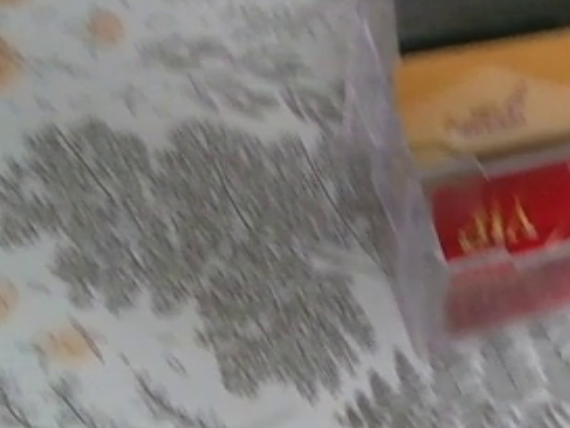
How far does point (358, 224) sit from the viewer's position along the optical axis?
30.7cm

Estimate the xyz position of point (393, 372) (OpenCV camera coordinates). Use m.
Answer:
(0.038, 0.055, 0.282)

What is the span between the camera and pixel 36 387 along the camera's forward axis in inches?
10.79

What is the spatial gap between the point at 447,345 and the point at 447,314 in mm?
22

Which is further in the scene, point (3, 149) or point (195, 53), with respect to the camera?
point (195, 53)

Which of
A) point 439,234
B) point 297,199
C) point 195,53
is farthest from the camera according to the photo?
point 195,53

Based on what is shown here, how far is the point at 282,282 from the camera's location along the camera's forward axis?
294 mm

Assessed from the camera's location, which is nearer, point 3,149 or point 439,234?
point 439,234

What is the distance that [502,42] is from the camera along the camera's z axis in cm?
28.2

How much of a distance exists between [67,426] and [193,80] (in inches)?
5.44

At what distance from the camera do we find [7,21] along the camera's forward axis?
33.8 centimetres

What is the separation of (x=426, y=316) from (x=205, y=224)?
8.6 centimetres

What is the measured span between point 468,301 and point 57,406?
0.444 feet

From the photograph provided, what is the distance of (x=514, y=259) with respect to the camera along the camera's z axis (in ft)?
0.87

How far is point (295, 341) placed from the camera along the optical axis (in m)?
0.28

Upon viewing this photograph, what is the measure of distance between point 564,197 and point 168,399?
15.0cm

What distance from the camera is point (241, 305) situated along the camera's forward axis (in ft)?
0.95

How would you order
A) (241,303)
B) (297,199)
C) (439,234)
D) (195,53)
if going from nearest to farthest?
(439,234) → (241,303) → (297,199) → (195,53)

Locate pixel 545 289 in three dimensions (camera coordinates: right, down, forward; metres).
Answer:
(0.092, 0.027, 0.277)

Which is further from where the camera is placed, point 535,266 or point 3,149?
point 3,149

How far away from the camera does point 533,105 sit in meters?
0.28

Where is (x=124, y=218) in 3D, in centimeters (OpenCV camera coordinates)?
(-5.6, 0.1, 30.3)

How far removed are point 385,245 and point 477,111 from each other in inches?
2.43
